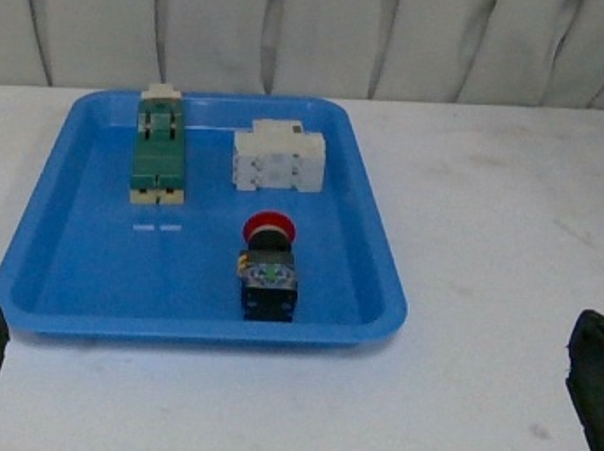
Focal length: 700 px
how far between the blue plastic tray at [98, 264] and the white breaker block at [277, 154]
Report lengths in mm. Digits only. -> 176
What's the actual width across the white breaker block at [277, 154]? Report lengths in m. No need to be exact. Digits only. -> 0.08
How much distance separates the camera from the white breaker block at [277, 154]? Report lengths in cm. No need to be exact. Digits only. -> 59
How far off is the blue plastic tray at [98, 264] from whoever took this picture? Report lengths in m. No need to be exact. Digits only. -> 0.52
